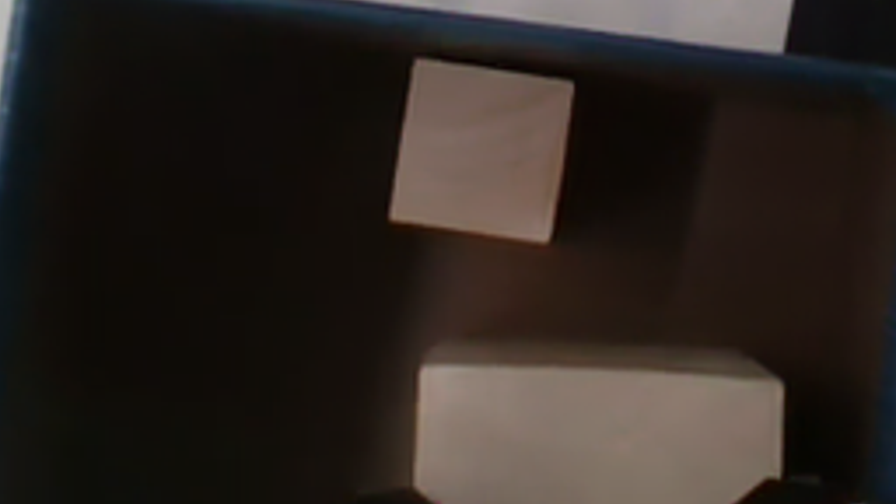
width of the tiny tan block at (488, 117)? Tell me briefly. I'd say 29 millimetres.
